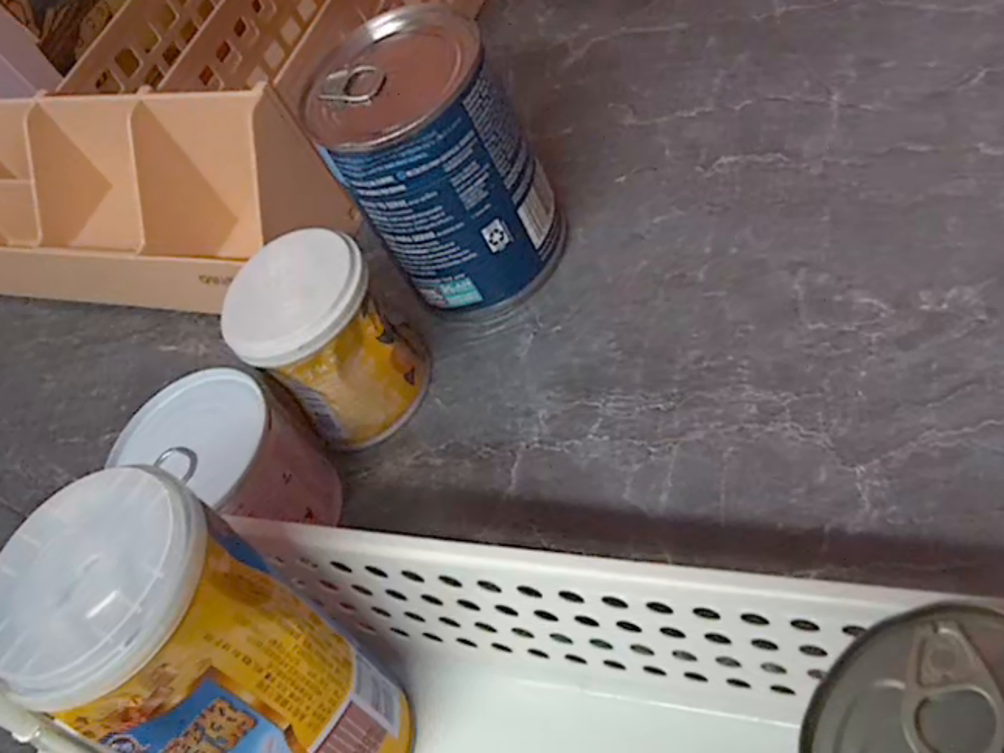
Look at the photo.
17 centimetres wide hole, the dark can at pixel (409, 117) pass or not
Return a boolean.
true

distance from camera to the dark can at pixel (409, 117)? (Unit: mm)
431 millimetres

